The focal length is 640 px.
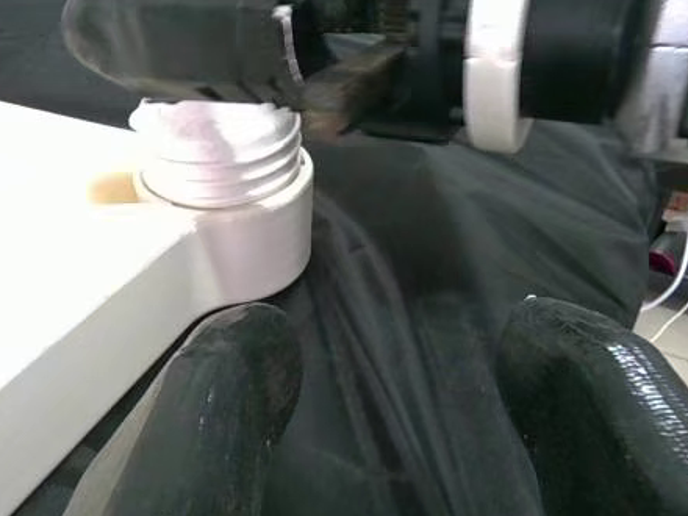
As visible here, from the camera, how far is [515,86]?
128 millimetres

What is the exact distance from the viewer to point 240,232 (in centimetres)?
16.6

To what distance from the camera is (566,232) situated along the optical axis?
0.225m

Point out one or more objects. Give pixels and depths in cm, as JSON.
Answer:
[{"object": "corner socket", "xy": [250, 235], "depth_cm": 16.9}]

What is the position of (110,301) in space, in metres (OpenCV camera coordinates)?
(-0.049, 0.009, 0.134)

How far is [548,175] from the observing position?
0.843ft

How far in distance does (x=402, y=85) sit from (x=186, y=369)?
0.084 m

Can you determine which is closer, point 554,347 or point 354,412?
point 554,347

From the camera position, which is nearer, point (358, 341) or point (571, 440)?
point (571, 440)

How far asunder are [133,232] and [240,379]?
9.4 centimetres

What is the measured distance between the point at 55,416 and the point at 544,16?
12.2 centimetres

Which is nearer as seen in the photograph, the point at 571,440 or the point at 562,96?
the point at 571,440

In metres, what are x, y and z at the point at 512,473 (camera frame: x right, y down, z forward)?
(0.038, 0.048, 0.140)

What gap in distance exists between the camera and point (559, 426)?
0.251 ft

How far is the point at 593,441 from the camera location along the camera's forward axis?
0.221ft

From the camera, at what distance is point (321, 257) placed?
203mm

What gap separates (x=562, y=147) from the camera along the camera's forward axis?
277 millimetres

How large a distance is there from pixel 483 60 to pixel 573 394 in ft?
0.249
